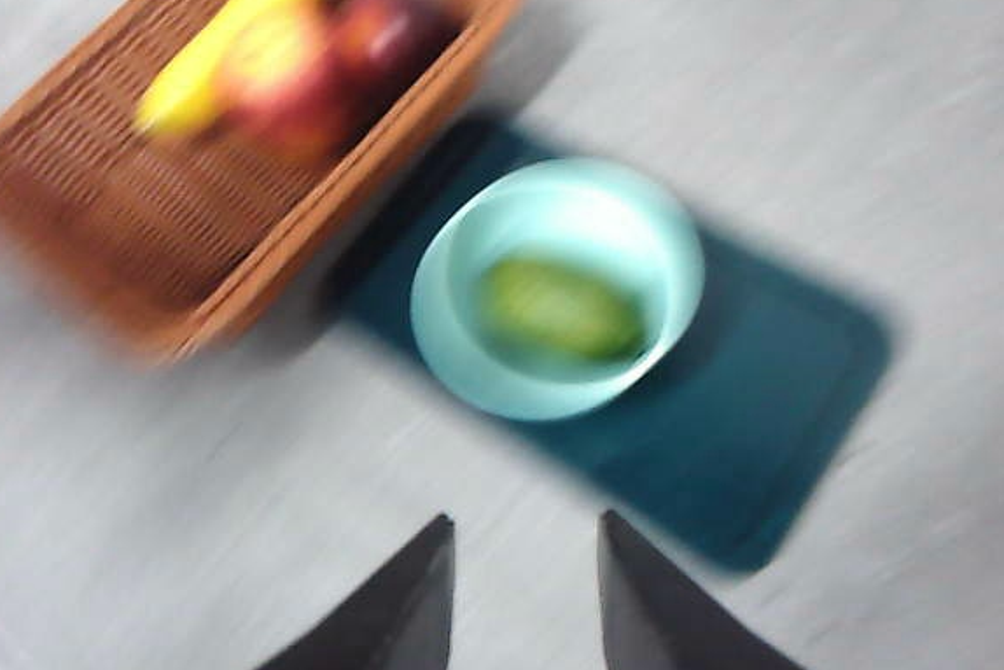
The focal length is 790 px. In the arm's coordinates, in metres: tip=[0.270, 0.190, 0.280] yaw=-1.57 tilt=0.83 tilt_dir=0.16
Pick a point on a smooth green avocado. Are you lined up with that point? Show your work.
Smooth green avocado: at (560, 307)
Going straight down, the gripper lands at: (616, 662)
Offset right in the picture ≈ -0.015 m
Offset up in the picture ≈ 0.143 m
Picture right, in the arm's axes = (cos(yaw), sin(yaw)) = (cos(-1.57), sin(-1.57)) = (0.001, -1.000)
Picture up, in the arm's axes = (-sin(yaw), cos(yaw)) = (1.000, 0.001)
Move = offset right × picture right + offset up × picture up = -0.015 × (0.001, -1.000) + 0.143 × (1.000, 0.001) = (0.143, 0.015) m
New position = tip + move = (0.270, 0.190) + (0.143, 0.015) = (0.413, 0.205) m
Distance to move = √(0.143² + 0.015²) = 0.144 m
Lined up (within 0.02 m)? 0.144 ≥ 0.02, so no
